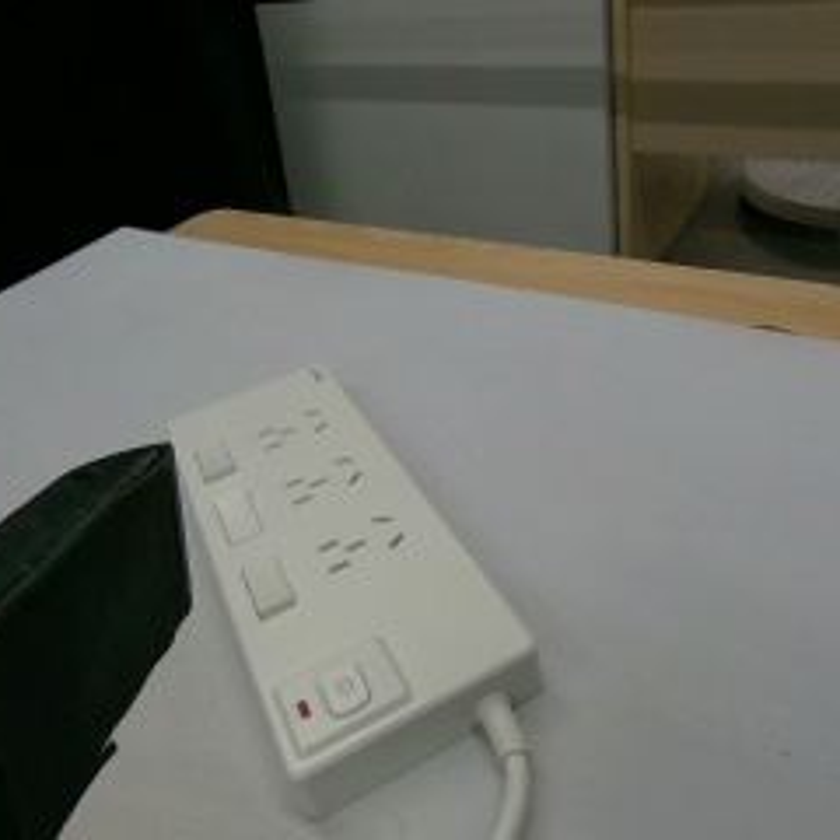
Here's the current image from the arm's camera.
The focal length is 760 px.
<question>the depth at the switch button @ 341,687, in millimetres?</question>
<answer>238 millimetres</answer>
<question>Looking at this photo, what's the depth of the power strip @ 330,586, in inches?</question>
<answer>10.8 inches</answer>
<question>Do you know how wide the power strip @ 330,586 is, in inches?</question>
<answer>3.3 inches</answer>
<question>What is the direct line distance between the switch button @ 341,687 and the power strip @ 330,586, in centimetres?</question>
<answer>4.5 centimetres</answer>
